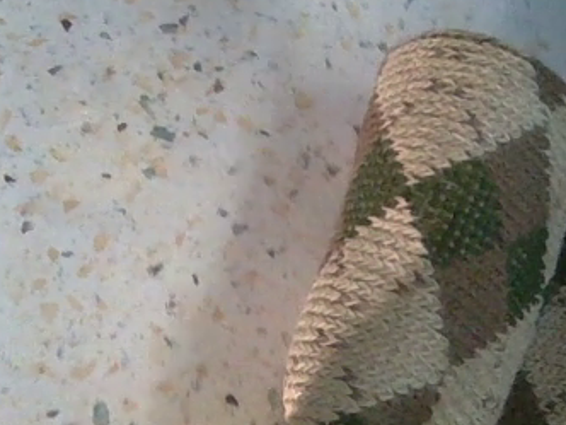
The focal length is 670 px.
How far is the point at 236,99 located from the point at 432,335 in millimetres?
60

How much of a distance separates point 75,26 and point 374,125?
5.7cm

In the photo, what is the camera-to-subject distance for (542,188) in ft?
0.30

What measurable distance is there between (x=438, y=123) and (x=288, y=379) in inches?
1.59

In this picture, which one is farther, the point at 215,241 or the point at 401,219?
the point at 215,241

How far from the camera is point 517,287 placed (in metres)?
0.09

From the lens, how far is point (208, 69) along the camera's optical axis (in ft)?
0.40

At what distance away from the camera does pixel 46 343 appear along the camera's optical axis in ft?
0.35

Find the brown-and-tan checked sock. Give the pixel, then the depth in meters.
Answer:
[464,222], 0.086 meters

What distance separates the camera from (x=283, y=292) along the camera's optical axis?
4.50 inches

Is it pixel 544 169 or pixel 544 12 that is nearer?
pixel 544 169

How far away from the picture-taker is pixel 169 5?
12.5 centimetres

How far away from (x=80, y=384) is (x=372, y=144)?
0.192 feet

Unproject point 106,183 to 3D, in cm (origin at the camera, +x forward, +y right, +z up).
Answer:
(11.5, -2.9, 0.5)

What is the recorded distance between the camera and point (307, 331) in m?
0.09

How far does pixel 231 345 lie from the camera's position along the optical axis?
0.365ft

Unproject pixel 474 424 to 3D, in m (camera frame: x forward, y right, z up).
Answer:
(0.087, 0.026, -0.029)

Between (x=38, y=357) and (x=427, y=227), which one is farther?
(x=38, y=357)
